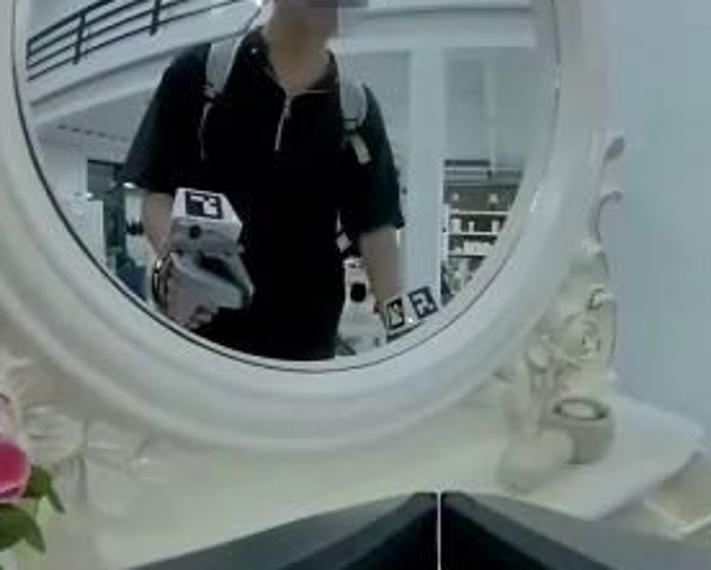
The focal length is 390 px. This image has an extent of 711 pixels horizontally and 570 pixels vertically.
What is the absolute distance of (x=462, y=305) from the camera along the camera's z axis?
337 millimetres

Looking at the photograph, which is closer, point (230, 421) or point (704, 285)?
point (230, 421)

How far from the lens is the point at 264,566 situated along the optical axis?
6.8 cm

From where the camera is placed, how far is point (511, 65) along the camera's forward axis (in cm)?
233.0

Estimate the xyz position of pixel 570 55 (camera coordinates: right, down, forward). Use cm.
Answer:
(20.7, -24.0, 32.6)

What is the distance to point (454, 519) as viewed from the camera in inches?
3.46

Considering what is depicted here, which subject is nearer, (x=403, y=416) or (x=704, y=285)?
(x=403, y=416)

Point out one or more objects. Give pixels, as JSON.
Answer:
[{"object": "oval mirror", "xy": [297, 45]}]

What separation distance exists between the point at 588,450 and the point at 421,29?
2879 millimetres

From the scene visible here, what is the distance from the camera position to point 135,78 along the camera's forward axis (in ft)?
10.822

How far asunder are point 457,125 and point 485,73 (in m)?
0.411

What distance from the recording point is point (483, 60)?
2.386 meters

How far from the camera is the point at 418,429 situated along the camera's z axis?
0.298 m

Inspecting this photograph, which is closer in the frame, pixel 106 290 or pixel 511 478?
pixel 106 290

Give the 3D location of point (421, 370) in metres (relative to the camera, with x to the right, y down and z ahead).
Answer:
(0.050, 0.066, 0.292)

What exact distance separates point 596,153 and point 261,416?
38.0 centimetres

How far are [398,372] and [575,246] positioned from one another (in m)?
0.219

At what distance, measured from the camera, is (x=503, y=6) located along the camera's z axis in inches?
84.81
